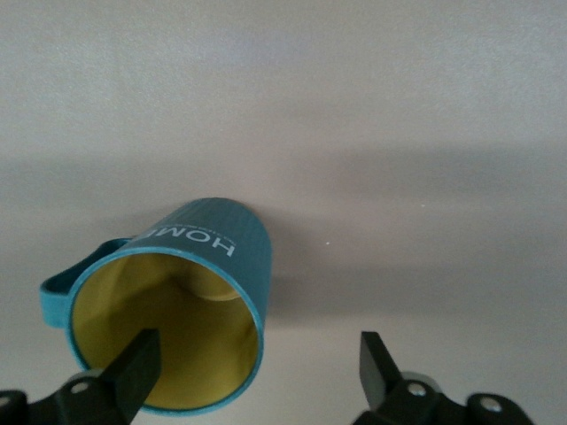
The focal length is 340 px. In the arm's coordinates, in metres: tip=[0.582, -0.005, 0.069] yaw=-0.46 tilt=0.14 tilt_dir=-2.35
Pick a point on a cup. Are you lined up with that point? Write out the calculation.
Cup: at (190, 279)
Where the gripper would land: (263, 338)
Error right in the image ≈ -0.057 m
Error up in the image ≈ -0.004 m
Image right, in the arm's axes = (cos(yaw), sin(yaw)) = (cos(-0.46), sin(-0.46)) = (0.896, -0.444)
Image up, in the arm's axes = (-sin(yaw), cos(yaw)) = (0.444, 0.896)
Move = error right × image right + error up × image up = -0.057 × (0.896, -0.444) + (-0.004) × (0.444, 0.896) = (-0.053, 0.022) m
Goal = tip + move = (0.582, -0.005) + (-0.053, 0.022) = (0.529, 0.017) m
Distance to move = √((-0.053)² + 0.022²) = 0.057 m
Lined up (within 0.02 m)? 0.057 ≥ 0.02, so no
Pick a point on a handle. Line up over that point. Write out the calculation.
Handle: at (54, 289)
Where the gripper would land: (263, 338)
Error right in the image ≈ -0.095 m
Error up in the image ≈ 0.027 m
Image right, in the arm's axes = (cos(yaw), sin(yaw)) = (cos(-0.46), sin(-0.46)) = (0.896, -0.444)
Image up, in the arm's axes = (-sin(yaw), cos(yaw)) = (0.444, 0.896)
Move = error right × image right + error up × image up = -0.095 × (0.896, -0.444) + 0.027 × (0.444, 0.896) = (-0.073, 0.066) m
Goal = tip + move = (0.582, -0.005) + (-0.073, 0.066) = (0.509, 0.061) m
Distance to move = √((-0.073)² + 0.066²) = 0.098 m
Lined up already (within 0.02 m)? 0.098 ≥ 0.02, so no
